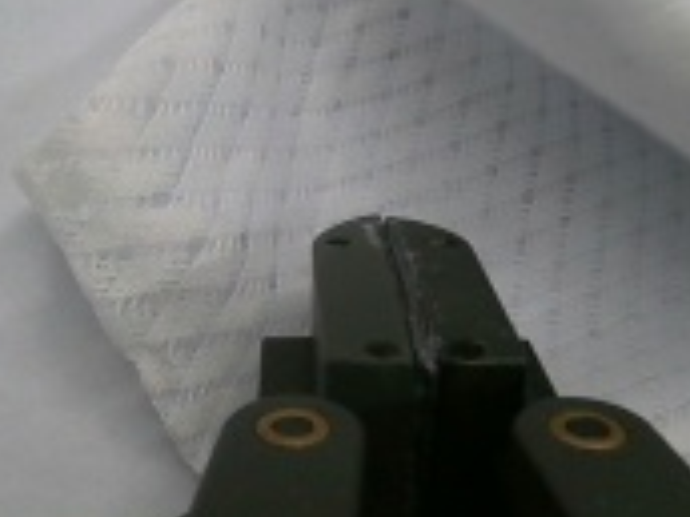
* **measured depth of the spot at pixel column 78, row 82 (cm):** 11.4
* **the spot at pixel column 603, row 274 camera range (cm):** 12.7
* **measured depth of the spot at pixel column 154, row 394 (cm):** 10.1
* **sensor-to-spot at pixel column 130, row 406 distance (cm):** 9.9
* **the spot at pixel column 294, row 486 observed depth (cm):** 6.4
